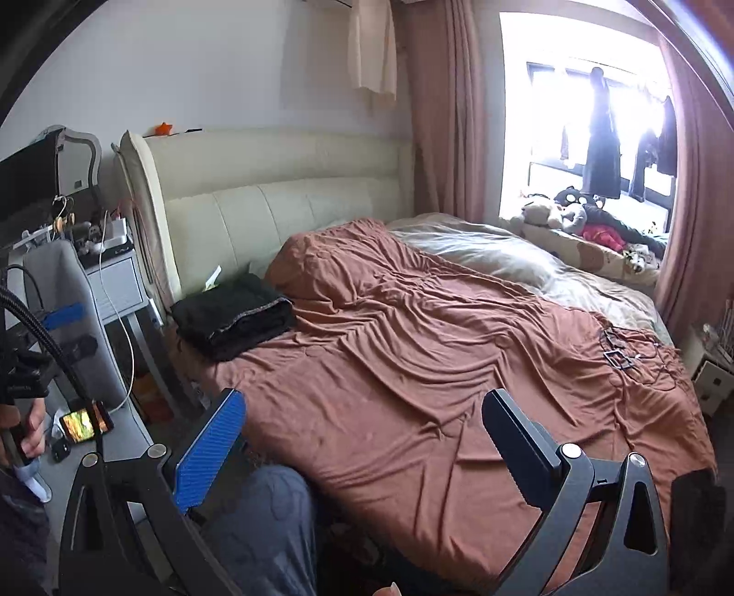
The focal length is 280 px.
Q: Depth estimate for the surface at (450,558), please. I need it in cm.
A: 26 centimetres
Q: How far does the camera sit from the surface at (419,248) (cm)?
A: 119 centimetres
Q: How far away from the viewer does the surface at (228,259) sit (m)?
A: 1.10 metres
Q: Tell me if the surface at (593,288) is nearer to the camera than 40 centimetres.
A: no
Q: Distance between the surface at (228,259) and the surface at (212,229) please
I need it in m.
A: 0.14 metres
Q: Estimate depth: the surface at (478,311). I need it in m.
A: 0.78 metres
